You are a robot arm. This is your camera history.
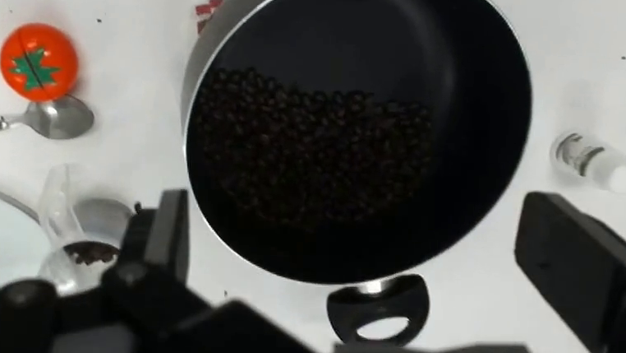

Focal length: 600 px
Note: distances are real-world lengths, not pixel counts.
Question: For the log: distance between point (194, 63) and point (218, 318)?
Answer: 34.2 cm

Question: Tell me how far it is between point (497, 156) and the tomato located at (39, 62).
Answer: 34.6 cm

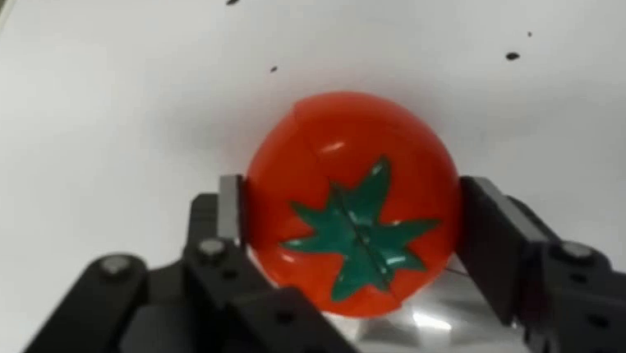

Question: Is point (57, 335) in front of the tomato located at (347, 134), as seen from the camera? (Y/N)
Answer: Y

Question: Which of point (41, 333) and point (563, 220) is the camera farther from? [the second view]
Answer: point (563, 220)

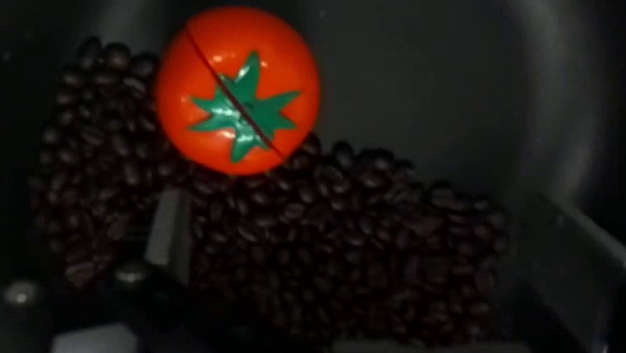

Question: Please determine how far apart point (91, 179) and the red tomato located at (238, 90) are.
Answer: 8.1 cm

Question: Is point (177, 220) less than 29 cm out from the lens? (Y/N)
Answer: Y

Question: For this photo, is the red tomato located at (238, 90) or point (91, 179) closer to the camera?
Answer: the red tomato located at (238, 90)

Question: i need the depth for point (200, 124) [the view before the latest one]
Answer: 18.1 cm

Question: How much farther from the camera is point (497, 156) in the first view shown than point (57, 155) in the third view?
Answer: 24.4 cm

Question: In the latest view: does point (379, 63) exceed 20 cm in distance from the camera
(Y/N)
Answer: Y

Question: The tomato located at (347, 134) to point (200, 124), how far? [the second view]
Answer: 5.3 cm

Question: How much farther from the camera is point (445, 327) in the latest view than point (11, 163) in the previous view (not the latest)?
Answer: 9.0 cm

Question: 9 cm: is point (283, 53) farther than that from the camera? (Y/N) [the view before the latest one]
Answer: Y

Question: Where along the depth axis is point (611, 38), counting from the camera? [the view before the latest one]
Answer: 18.2 cm

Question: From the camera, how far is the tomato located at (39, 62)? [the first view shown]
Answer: 41.5 cm

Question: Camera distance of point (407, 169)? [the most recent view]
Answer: 25.5 cm

